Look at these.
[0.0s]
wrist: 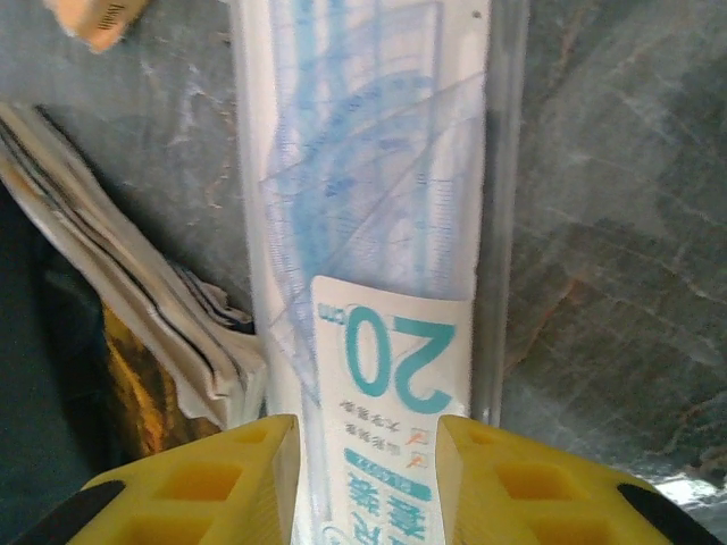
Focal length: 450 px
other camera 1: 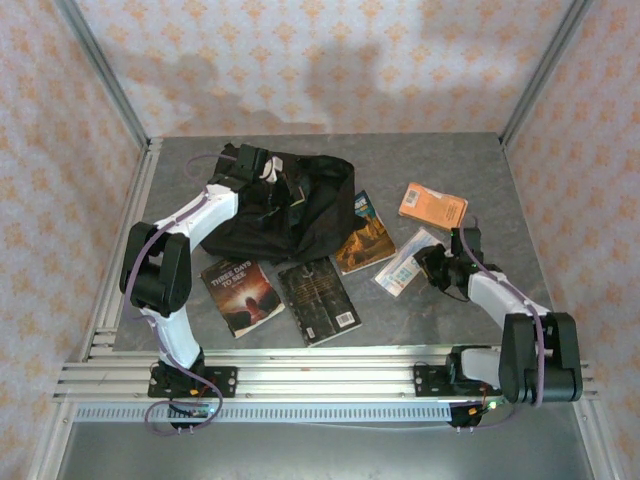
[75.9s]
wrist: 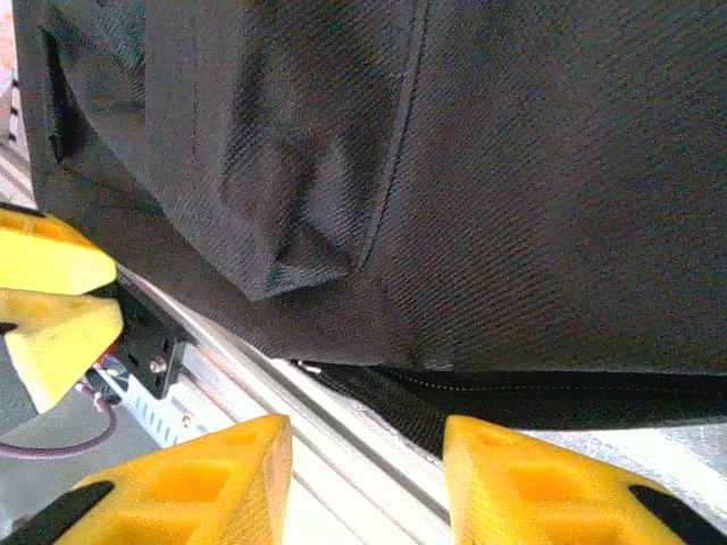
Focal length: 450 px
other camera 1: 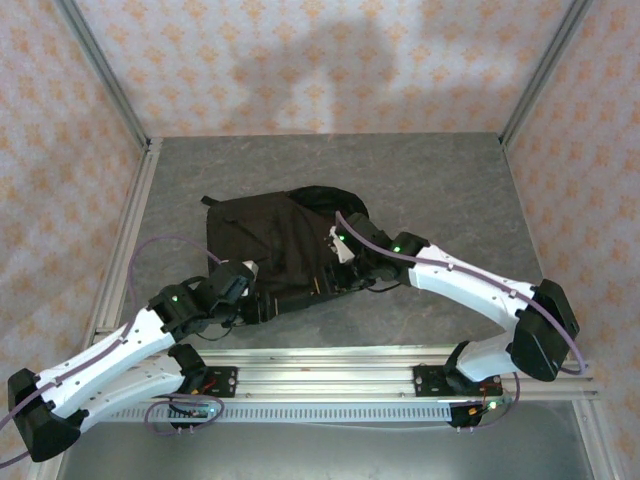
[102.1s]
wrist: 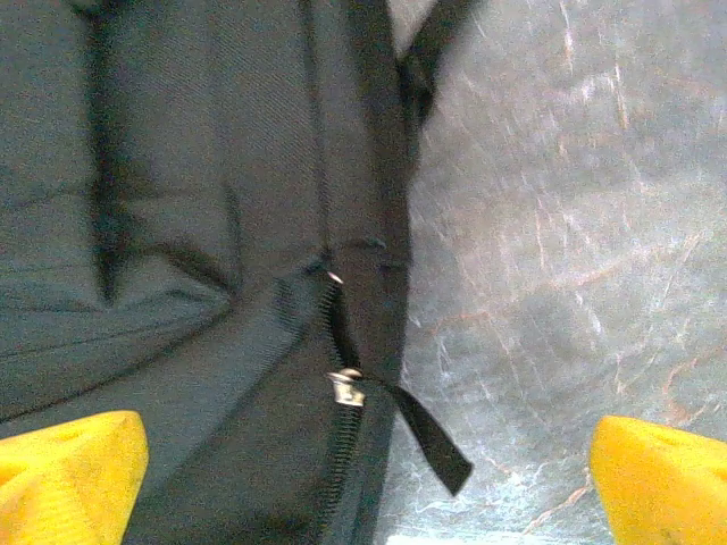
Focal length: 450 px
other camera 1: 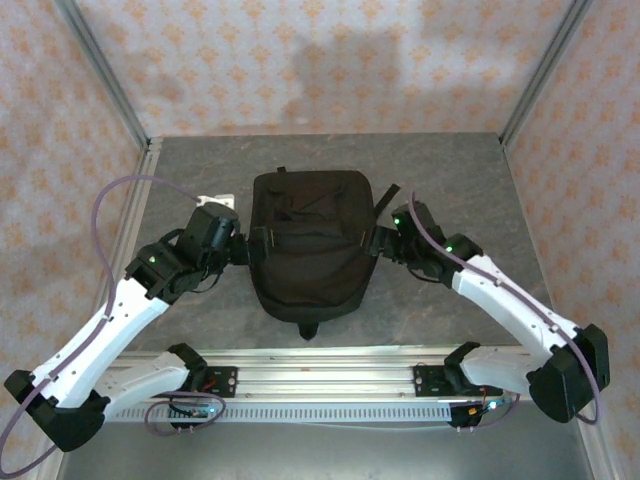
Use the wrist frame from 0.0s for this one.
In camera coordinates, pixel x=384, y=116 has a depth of 10.6 cm.
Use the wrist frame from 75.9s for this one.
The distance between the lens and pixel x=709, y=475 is 17.5 cm.
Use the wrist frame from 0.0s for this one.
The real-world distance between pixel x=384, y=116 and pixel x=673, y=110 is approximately 5.8 cm.
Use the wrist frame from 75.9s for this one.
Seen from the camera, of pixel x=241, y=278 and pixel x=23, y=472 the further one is pixel x=23, y=472.
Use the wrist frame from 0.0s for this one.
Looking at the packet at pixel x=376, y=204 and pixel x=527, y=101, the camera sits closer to pixel x=527, y=101.
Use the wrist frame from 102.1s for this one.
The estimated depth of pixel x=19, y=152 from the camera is 17.6 cm.
